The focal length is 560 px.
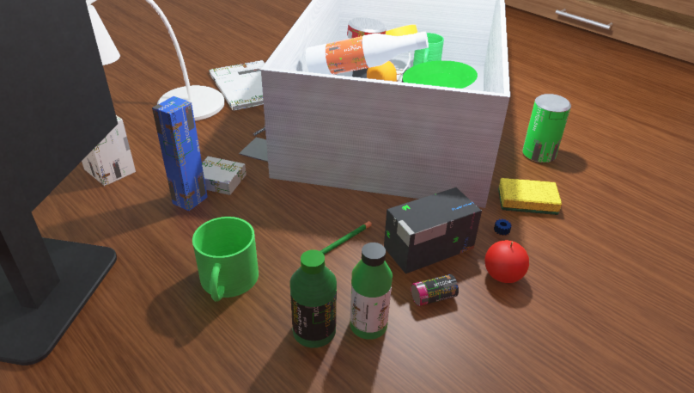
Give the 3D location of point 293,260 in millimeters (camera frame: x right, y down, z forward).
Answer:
(-84, 101, 885)

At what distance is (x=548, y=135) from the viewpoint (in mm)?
1072

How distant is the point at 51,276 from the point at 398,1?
1.010 metres

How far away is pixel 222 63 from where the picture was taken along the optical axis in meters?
1.449

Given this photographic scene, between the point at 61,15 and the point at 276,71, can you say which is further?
the point at 276,71

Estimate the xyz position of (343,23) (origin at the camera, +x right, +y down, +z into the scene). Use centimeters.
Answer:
(-1.0, -45.0, 146.5)

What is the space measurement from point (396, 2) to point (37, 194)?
3.145 feet

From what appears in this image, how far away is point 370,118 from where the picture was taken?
93.7cm

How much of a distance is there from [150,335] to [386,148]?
0.476 meters

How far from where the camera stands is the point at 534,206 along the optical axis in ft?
3.223

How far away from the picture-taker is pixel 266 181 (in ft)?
3.439

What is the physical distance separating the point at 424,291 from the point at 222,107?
2.244 feet

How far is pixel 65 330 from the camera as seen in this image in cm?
76.5

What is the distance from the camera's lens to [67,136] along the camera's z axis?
84.5cm

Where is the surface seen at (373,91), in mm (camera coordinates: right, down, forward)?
(42, -169, 906)

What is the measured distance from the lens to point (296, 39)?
3.548 feet

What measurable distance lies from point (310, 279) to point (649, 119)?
963mm

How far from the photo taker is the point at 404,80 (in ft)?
4.075

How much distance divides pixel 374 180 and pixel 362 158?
50 mm
